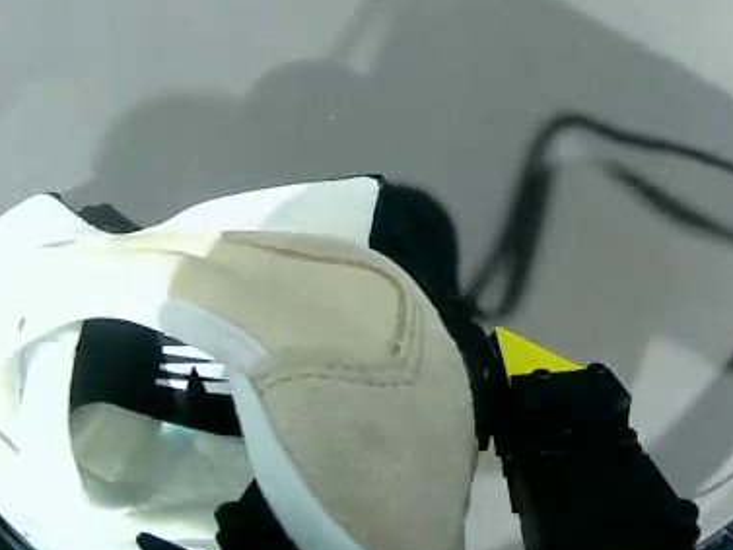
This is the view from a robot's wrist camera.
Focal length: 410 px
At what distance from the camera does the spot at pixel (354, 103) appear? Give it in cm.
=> 18.6 centimeters
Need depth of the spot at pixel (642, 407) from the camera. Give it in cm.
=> 21.5 centimeters
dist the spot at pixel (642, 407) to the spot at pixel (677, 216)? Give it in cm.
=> 12.7 centimeters
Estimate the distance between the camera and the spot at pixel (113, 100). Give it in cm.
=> 18.6 centimeters
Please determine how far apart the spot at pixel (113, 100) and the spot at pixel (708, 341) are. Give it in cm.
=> 40.1 centimeters
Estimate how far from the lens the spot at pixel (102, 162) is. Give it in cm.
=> 19.1 centimeters
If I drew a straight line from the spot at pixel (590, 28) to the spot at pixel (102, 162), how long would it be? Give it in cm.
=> 29.0 centimeters
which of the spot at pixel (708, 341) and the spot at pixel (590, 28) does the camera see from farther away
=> The spot at pixel (708, 341)
